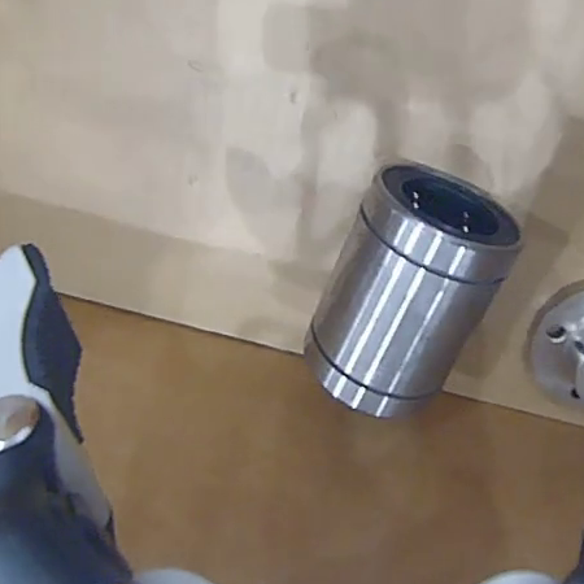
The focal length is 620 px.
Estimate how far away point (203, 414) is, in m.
0.216
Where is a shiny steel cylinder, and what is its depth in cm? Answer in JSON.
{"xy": [409, 295], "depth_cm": 17.0}
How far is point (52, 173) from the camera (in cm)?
23.5
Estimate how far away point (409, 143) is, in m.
0.213
